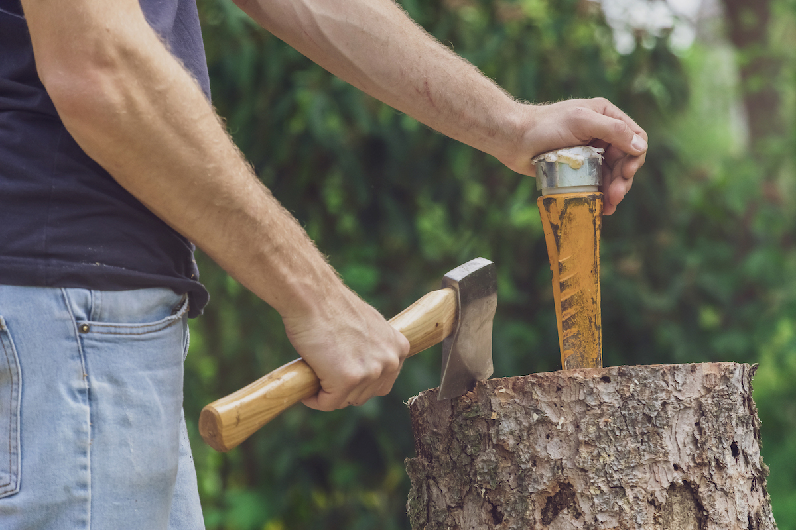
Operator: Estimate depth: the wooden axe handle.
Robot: 39.8 inches
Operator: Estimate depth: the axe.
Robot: 43.7 inches
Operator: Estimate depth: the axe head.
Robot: 46.2 inches
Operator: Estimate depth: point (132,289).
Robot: 36.7 inches
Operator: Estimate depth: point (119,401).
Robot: 35.9 inches
